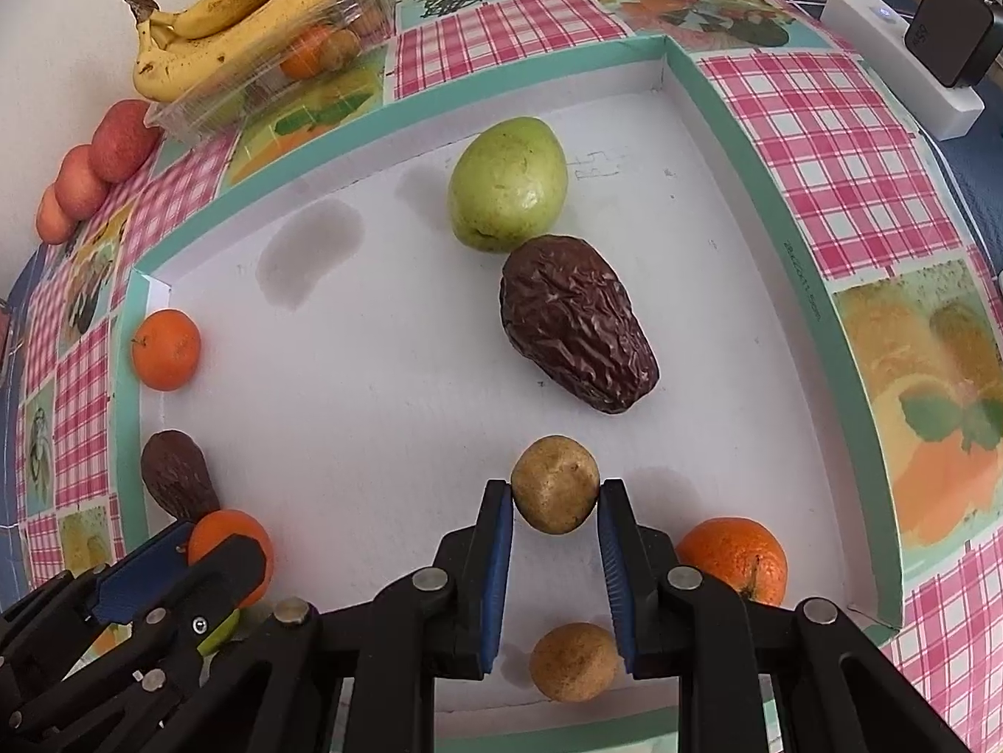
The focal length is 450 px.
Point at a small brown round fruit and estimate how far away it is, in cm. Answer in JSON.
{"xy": [574, 661], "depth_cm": 10.8}
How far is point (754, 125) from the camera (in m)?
0.161
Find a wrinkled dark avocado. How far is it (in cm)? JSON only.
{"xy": [570, 318], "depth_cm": 12.0}
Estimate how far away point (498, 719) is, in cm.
12.2
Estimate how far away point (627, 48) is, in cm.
14.5
